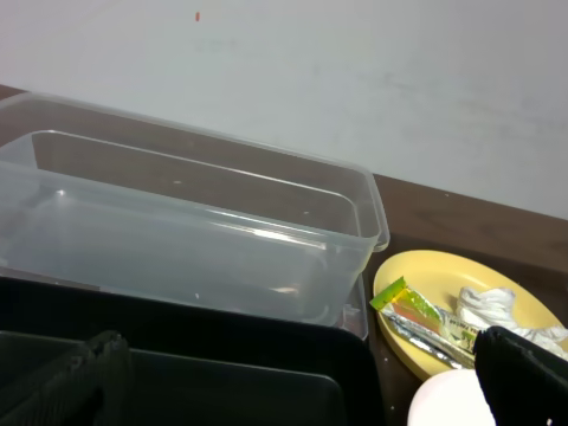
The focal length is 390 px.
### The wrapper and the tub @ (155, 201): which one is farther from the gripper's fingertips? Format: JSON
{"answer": "wrapper"}

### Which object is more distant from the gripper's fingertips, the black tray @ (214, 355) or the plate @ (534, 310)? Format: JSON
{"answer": "plate"}

